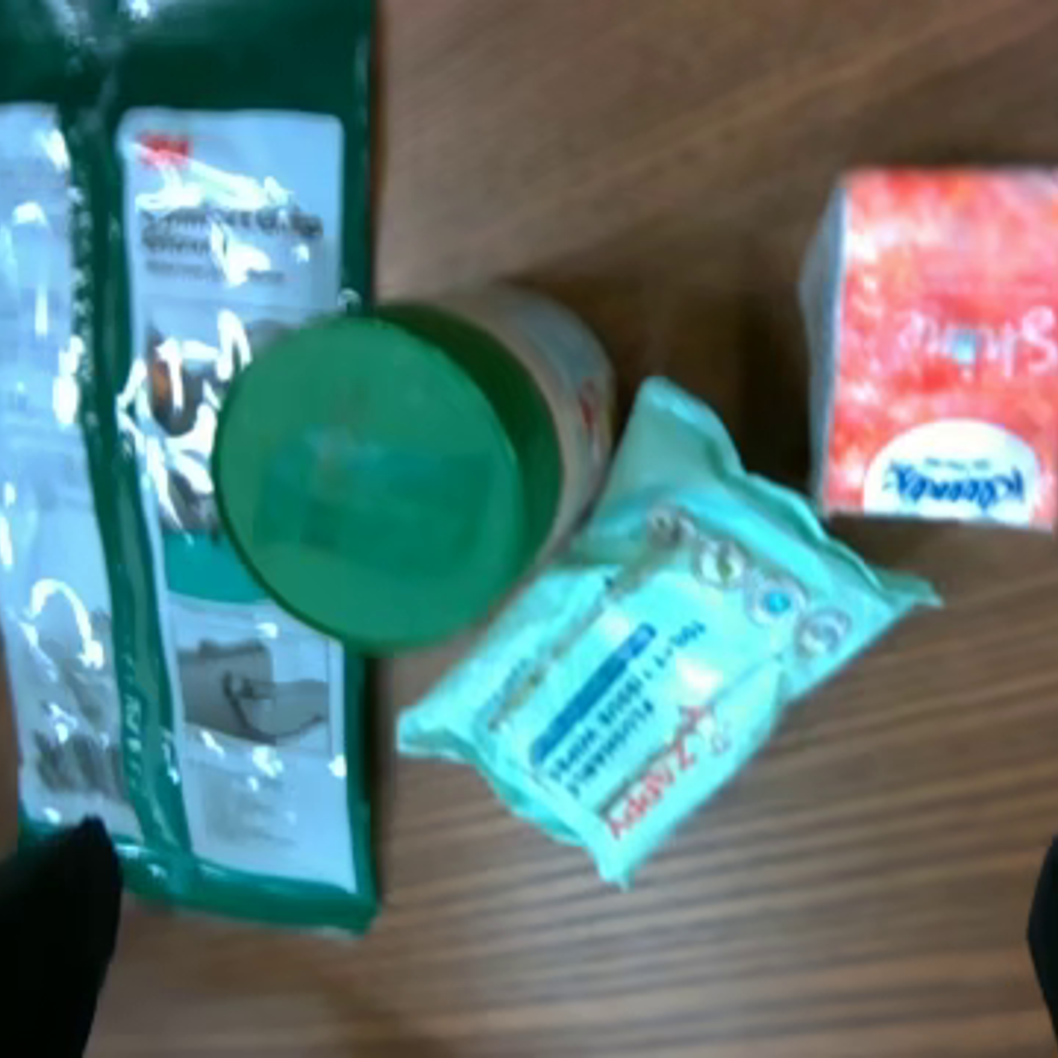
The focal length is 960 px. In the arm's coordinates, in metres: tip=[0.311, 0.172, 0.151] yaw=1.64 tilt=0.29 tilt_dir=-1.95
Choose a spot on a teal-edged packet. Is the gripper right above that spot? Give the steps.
Teal-edged packet: at (703, 606)
Where the gripper would land: (728, 510)
Error right in the image ≈ -0.005 m
Error up in the image ≈ -0.024 m
Image right, in the arm's axes = (cos(yaw), sin(yaw)) = (cos(1.64), sin(1.64)) = (-0.069, 0.998)
Image up, in the arm's axes = (-sin(yaw), cos(yaw)) = (-0.998, -0.069)
Move = error right × image right + error up × image up = -0.005 × (-0.069, 0.998) + (-0.024) × (-0.998, -0.069) = (0.024, -0.003) m
Target = tip + move = (0.311, 0.172) + (0.024, -0.003) = (0.335, 0.169) m
Distance to move = √(0.024² + (-0.003)²) = 0.024 m
Lined up (within 0.02 m)? 0.024 ≥ 0.02, so no
